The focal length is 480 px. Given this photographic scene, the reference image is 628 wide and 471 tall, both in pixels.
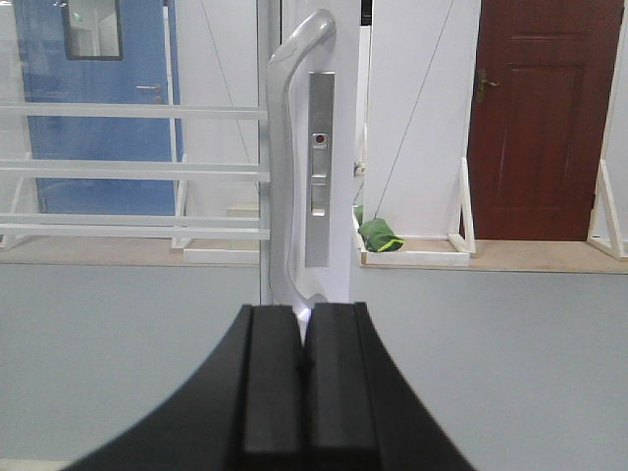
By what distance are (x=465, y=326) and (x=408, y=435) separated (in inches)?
76.02

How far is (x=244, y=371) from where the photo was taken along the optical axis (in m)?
0.093

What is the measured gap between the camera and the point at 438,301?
2066mm

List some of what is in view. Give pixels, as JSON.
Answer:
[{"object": "brown door", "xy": [534, 119]}]

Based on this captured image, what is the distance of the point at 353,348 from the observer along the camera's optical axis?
97mm

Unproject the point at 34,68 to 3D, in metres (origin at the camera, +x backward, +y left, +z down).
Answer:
(-0.508, 0.279, -0.153)

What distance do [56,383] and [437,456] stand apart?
1.700 m

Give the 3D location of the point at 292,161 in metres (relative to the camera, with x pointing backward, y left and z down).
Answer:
(-0.512, 0.010, -0.057)

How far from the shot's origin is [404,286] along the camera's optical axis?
2.213 m

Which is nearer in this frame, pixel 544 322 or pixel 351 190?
pixel 351 190

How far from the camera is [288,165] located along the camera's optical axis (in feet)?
1.682

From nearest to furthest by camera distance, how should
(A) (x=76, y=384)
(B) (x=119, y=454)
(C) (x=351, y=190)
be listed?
(B) (x=119, y=454), (C) (x=351, y=190), (A) (x=76, y=384)

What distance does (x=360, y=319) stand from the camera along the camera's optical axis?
108 millimetres

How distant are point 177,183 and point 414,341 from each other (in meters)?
1.412

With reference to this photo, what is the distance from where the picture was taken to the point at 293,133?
0.510 meters

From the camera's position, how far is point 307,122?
509 millimetres

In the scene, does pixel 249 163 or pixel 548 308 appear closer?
pixel 249 163

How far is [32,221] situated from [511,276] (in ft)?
7.317
